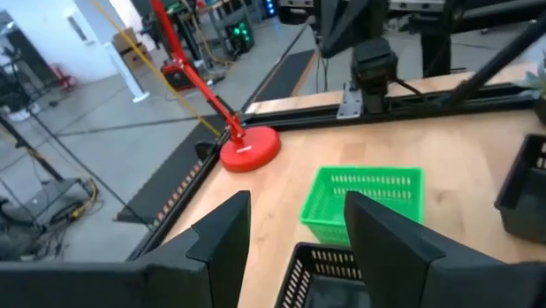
### Relative to the camera, is the surface at column 149, row 198 farther off than the surface at column 11, row 10? Yes or no?
No.

### How far away does the surface at column 478, row 160 sit from the point where this was shot in cm? Reply in plain English.
The camera sees the surface at column 478, row 160 at a depth of 46 centimetres.

### What's the range from the camera to the surface at column 458, row 57 in cm? Reply in plain English.
Seen from the camera, the surface at column 458, row 57 lies at a depth of 254 centimetres.

### So how far away from us is the surface at column 58, row 24 in this picture in cm? Reply in plain English.
The surface at column 58, row 24 has a depth from the camera of 542 centimetres.

### Which has the larger depth value, the surface at column 75, row 93 or the surface at column 270, row 192? Reply in plain English.
Between the surface at column 75, row 93 and the surface at column 270, row 192, the greater distance from the camera belongs to the surface at column 75, row 93.

### how far between the surface at column 58, row 24 and the surface at column 270, row 192
I need it in cm. Reply in plain English.
Measured in 3D, the distance from the surface at column 58, row 24 to the surface at column 270, row 192 is 683 centimetres.

